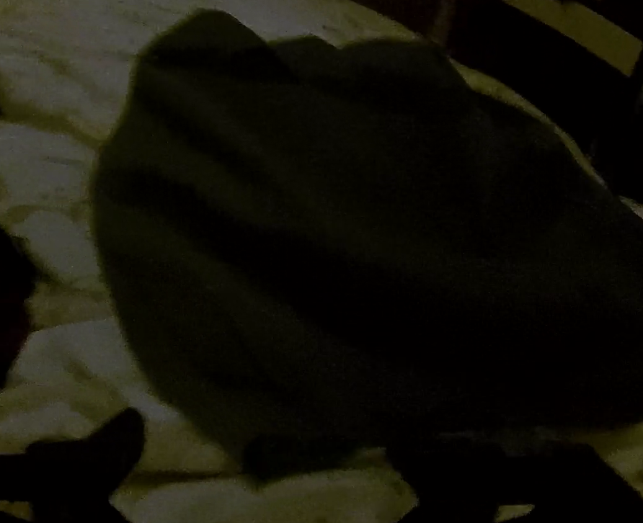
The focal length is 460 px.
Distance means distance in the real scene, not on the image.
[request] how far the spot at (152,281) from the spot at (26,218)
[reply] 15.4 centimetres
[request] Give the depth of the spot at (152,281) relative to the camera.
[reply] 25.4 centimetres
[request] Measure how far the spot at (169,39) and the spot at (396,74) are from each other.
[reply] 19.6 centimetres
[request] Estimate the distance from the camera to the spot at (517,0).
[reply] 98.9 centimetres
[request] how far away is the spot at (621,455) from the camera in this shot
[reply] 24.1 centimetres
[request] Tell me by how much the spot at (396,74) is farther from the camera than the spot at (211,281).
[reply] 8.9 centimetres
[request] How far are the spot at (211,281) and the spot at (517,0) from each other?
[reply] 117.3 centimetres
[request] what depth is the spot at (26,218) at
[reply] 31.1 centimetres
